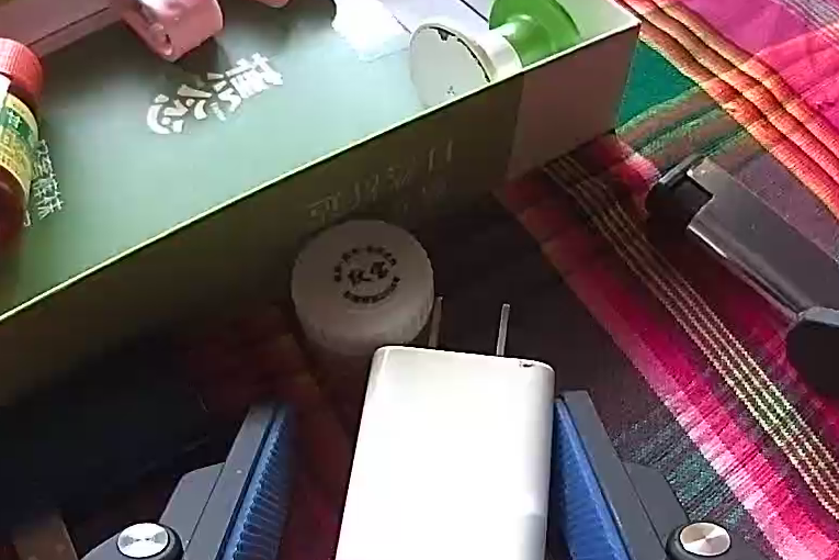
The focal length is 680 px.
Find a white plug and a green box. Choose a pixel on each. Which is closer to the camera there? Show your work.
White plug: at (446, 497), depth ≈ 10.0 cm
Green box: at (282, 86), depth ≈ 18.4 cm
Comparison: 10.0 < 18.4
Answer: white plug
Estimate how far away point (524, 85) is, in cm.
13.7
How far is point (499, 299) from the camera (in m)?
0.143
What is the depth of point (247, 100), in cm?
18.1
